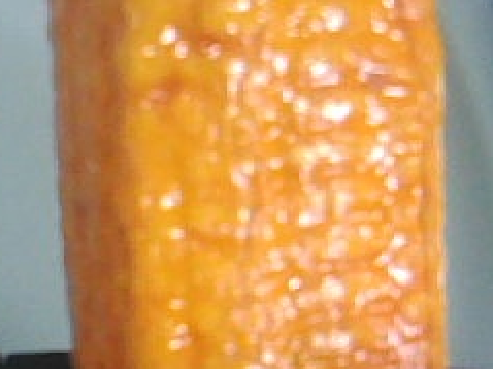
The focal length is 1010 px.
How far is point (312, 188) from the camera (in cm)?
8.2
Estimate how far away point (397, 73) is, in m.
0.084
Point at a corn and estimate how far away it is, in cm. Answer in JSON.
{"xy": [246, 34], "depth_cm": 8.0}
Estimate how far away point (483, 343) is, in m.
0.158
